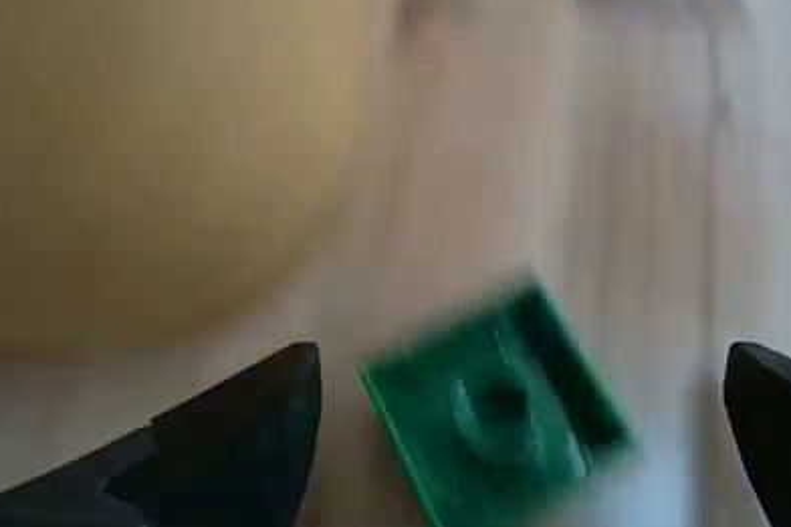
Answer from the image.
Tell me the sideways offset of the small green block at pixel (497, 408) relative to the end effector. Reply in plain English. For the small green block at pixel (497, 408): 0.5 cm to the left.
